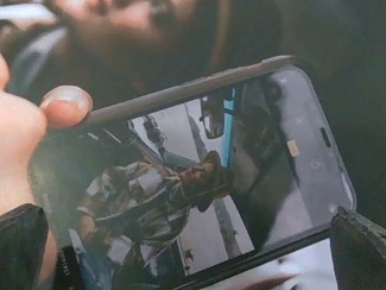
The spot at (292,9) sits 20.7 centimeters from the camera.
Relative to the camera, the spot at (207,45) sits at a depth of 19.9 centimeters.
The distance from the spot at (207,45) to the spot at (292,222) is 7.5 centimeters.
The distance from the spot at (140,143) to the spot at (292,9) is 8.3 centimeters.
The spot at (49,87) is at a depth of 19.0 centimeters.
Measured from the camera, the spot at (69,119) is 18.5 centimeters away.
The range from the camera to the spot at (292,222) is 17.5 centimeters.
